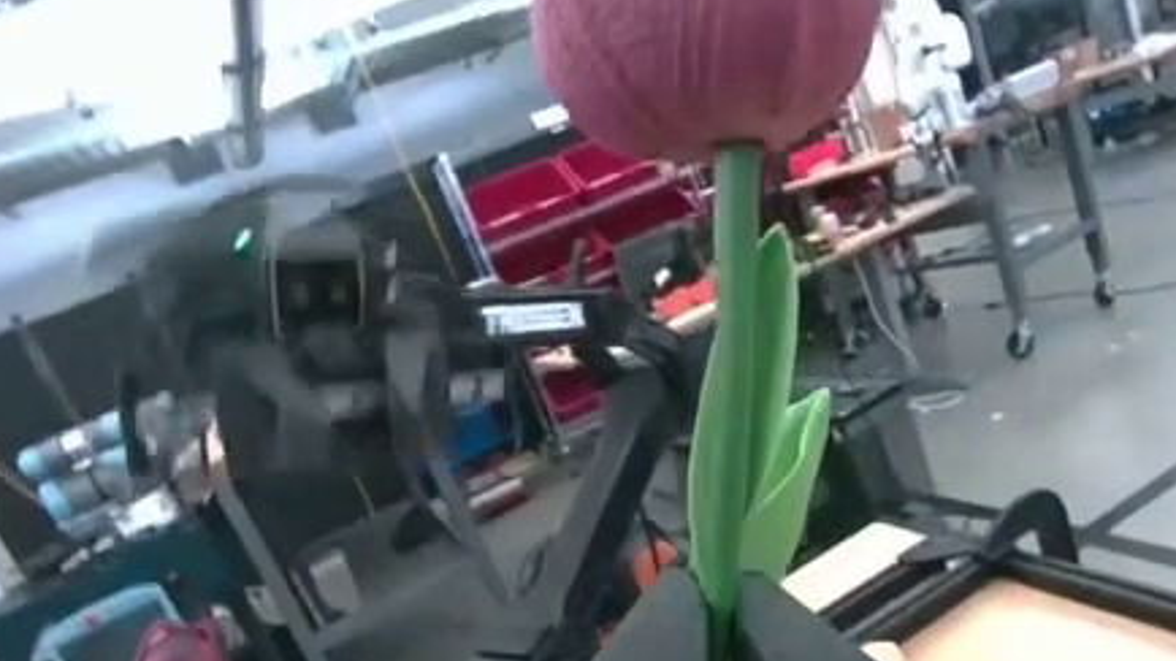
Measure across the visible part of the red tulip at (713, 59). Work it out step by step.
Physical size ≈ 3.6 cm
Edge pixels: (540, 59), (865, 59)
Size in the image = 865 - 540 = 325 px
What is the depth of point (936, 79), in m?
3.466
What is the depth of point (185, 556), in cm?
232.6
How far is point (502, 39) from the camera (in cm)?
451.1
